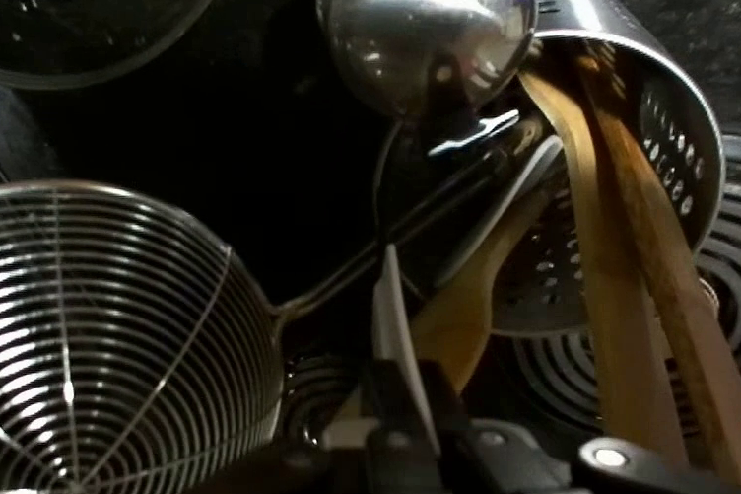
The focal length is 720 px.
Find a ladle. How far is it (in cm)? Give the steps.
Pixel: (427, 41)
Edge pixels: (330, 45), (529, 45)
Size in pixels = 529 - 330 = 199 px
Physical size: about 5.6 cm
Distance from the camera = focal length * physical size / size in pixels = 720 * 5.6 / 199 = 20.3 cm
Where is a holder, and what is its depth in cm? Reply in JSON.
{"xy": [702, 159], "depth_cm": 24.7}
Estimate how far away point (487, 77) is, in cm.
20.0
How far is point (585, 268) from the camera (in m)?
0.273
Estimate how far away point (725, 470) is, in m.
0.194
